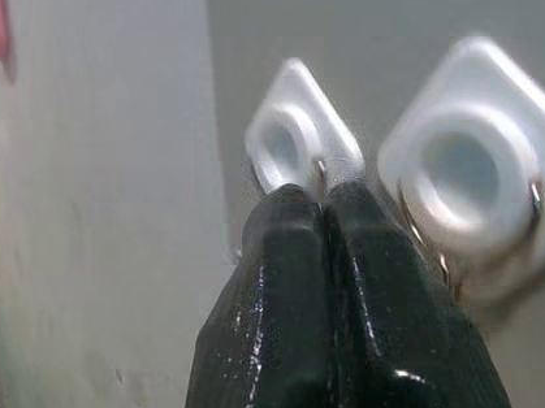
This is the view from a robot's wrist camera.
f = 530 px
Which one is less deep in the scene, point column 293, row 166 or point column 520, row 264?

The nearer one is point column 520, row 264.

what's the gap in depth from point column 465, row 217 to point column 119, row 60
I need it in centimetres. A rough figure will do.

Around 16 centimetres deeper.

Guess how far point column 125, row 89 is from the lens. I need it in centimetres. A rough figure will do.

Close to 26 centimetres.

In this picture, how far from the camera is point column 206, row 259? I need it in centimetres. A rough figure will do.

Around 22 centimetres.

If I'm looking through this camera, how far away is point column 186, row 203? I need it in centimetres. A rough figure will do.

It's 22 centimetres away.

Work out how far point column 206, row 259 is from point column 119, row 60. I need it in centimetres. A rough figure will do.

I get 11 centimetres.

